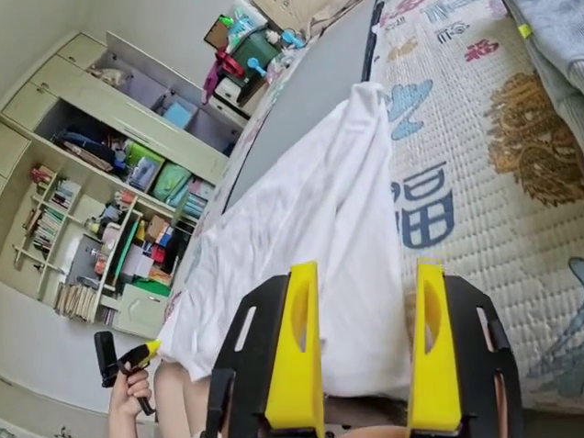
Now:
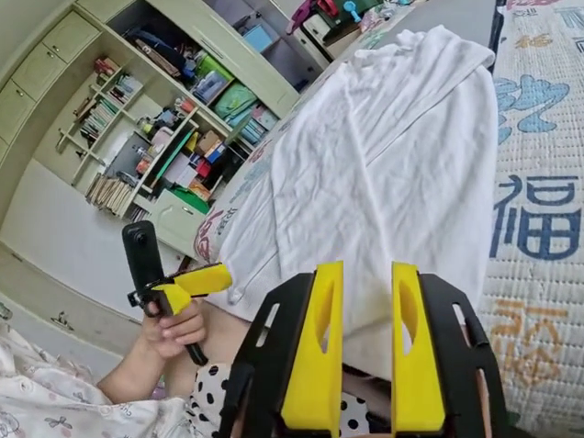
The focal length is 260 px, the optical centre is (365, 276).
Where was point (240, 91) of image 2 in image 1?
[173, 170]
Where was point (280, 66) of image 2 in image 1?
[205, 136]
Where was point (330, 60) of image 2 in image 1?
[247, 118]
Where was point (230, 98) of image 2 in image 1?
[165, 180]
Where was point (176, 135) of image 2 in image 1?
[124, 228]
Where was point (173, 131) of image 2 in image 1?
[119, 225]
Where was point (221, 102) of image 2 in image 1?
[158, 185]
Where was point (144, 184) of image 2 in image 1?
[106, 283]
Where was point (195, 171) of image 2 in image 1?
[150, 258]
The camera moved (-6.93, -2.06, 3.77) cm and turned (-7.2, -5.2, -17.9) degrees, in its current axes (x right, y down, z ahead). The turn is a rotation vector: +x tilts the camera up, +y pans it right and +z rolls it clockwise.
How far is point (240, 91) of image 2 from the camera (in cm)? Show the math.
In image 1: (173, 170)
Lens distortion: too large to triangulate
Depth ≈ 258.8 cm
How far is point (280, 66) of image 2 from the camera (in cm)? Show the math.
In image 1: (205, 136)
Lens distortion: too large to triangulate
Depth ≈ 290.5 cm
